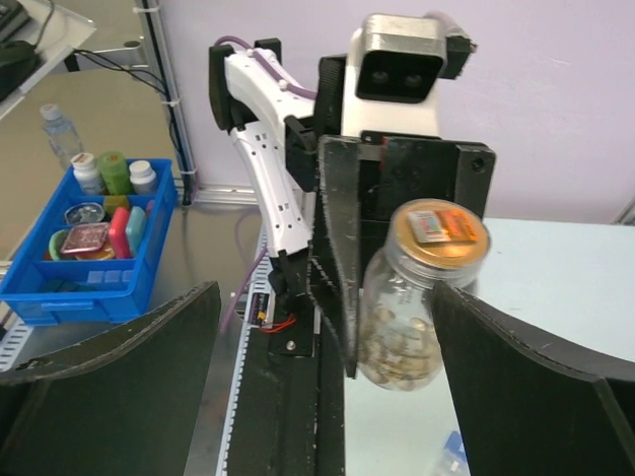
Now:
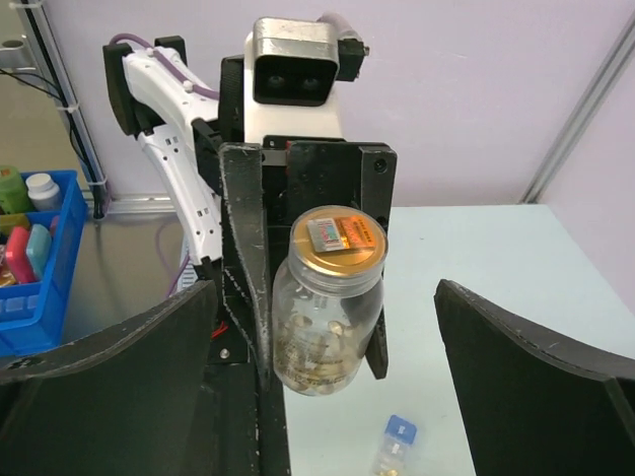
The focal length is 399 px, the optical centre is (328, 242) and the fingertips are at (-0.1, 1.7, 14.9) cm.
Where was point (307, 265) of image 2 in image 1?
[407, 254]
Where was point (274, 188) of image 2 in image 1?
[365, 183]
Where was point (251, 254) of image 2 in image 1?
[342, 243]
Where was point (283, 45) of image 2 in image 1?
[392, 40]
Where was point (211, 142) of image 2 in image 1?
[302, 138]
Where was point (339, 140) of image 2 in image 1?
[435, 138]
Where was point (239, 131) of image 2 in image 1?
[333, 127]
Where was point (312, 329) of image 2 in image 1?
[395, 324]
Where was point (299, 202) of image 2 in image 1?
[391, 198]
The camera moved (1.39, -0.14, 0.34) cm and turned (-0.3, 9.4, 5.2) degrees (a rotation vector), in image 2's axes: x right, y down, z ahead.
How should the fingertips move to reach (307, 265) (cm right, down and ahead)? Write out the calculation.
Same point in image 1: (407, 254)
Lens distortion: small
Corrected for the turn = (407, 254) rotated by (0.3, -9.4, -5.2) degrees = (341, 248)
Shift in x = 341 - 307 = 34 px
Pixels from centre = 341 - 328 = 13 px
Depth = (focal length × move right - pixels from centre × move ahead) / shift = (399 × 1.39 - 13 × 0.34) / 34 = (554.61 - 4.42) / 34 = 550.19 / 34 = 16.2 cm
Right of the camera = (x - centre x) × depth / focal length = (307 - 328) × 16.2 / 399 = -0.9 cm
Down from the camera = (y - centre y) × depth / focal length = (265 - 242) × 16.2 / 399 = 0.9 cm
Offset = (right, down, depth) - fingertips = (-0.9, 0.9, 16.2) - (-0.1, 1.7, 14.9) = (-0.8, -0.8, 1.3) cm
Between the fingers? maybe
